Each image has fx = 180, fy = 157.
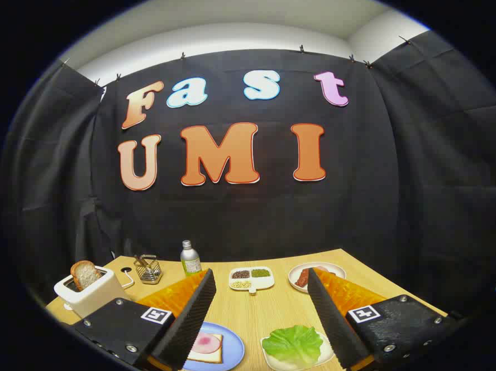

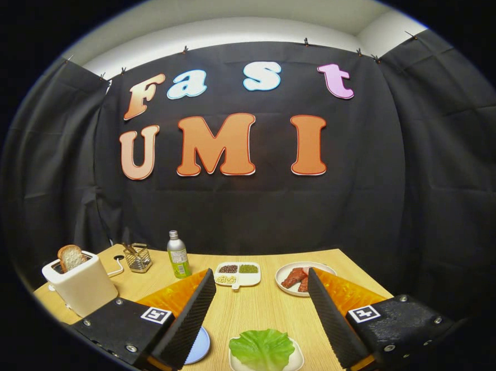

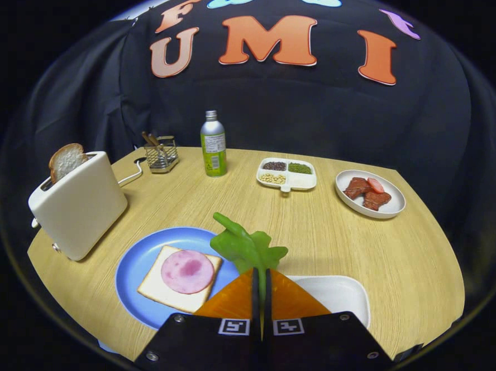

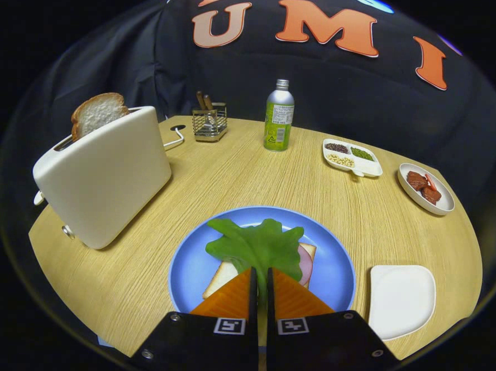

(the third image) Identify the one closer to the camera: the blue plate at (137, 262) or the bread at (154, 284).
bread

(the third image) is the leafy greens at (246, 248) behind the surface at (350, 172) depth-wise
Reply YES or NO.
NO

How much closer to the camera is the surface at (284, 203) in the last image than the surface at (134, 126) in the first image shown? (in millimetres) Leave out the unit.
562

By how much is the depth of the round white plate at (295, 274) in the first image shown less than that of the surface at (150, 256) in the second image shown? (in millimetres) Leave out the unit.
125

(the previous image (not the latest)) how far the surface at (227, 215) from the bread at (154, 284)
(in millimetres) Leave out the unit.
210

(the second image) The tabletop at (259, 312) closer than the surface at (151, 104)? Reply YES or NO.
YES

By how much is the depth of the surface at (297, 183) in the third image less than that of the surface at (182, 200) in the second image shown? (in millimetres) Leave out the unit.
389

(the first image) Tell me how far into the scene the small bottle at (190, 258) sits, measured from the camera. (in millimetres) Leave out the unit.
521

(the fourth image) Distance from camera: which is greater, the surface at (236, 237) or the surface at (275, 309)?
surface at (236, 237)

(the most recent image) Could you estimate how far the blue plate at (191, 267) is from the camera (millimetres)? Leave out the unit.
179

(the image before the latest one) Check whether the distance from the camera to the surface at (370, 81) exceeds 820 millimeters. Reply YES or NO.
NO

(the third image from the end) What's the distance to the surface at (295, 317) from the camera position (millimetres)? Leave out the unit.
322

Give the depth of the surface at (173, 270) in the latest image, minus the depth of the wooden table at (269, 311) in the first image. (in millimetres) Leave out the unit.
-220

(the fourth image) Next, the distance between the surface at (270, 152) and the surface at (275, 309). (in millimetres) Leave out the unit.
408

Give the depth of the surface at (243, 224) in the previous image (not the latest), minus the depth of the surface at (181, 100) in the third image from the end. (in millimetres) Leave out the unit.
-465

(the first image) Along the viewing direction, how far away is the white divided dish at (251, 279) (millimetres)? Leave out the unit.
552

